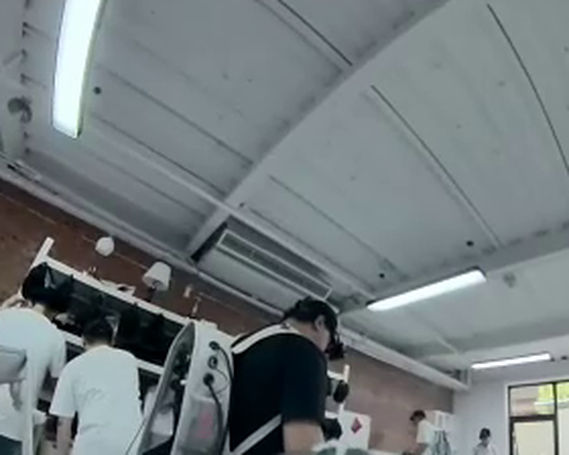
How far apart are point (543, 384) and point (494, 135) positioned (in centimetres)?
468.2

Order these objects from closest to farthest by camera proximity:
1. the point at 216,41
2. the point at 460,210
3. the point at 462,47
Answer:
1. the point at 462,47
2. the point at 216,41
3. the point at 460,210

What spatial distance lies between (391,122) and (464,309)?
8.909ft

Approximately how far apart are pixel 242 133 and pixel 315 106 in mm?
684

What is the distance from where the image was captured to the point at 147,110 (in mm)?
2259

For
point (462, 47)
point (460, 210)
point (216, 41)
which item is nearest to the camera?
point (462, 47)

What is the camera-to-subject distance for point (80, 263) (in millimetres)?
2777

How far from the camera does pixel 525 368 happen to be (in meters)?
3.738

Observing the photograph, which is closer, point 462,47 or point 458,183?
point 462,47

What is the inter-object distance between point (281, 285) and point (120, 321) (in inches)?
62.41

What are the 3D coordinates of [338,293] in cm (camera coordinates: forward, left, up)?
(365.0, -65.4, -80.5)

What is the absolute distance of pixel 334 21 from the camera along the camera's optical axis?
4.880 feet

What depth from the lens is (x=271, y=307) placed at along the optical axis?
3581mm

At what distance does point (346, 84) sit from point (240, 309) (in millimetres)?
2673

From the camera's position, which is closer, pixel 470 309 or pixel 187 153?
pixel 187 153

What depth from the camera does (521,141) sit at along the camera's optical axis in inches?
62.24

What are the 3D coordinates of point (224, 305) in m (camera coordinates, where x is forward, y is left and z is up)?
(3.382, 0.691, -0.856)

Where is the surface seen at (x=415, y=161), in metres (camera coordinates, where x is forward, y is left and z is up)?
(1.985, -0.873, 0.481)

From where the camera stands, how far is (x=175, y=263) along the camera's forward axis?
322.7 centimetres

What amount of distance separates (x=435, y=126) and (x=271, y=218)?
1647mm

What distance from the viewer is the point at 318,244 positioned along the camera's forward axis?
3052 millimetres

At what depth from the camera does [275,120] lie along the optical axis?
2.073 metres

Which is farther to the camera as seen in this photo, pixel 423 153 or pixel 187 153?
pixel 187 153
